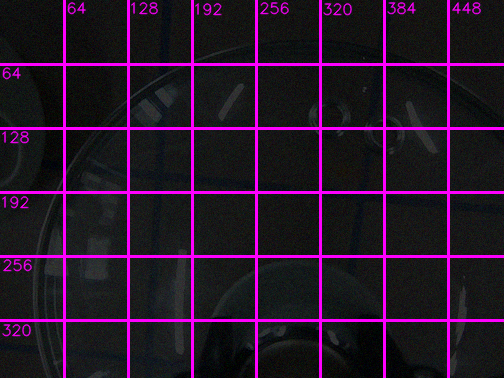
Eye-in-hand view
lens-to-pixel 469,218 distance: 16.5 in
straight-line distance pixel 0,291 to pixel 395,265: 18.8 in
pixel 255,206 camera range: 16.5 in
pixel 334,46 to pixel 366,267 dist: 13.8 in
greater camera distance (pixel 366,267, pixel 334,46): pixel 366,267
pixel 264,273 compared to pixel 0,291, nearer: pixel 264,273
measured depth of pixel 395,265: 18.3 in
